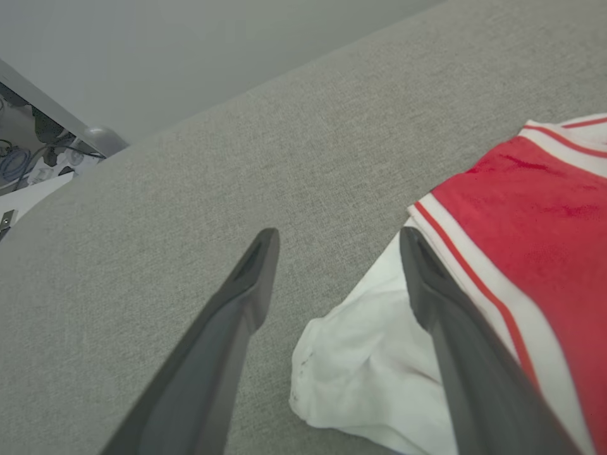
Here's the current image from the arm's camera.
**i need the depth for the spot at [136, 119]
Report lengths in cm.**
51.3 cm

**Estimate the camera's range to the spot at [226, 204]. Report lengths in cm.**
21.5 cm

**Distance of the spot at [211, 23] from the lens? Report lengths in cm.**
41.4 cm

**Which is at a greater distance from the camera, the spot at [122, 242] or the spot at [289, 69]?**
The spot at [289, 69]

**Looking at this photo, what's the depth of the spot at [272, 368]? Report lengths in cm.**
16.3 cm

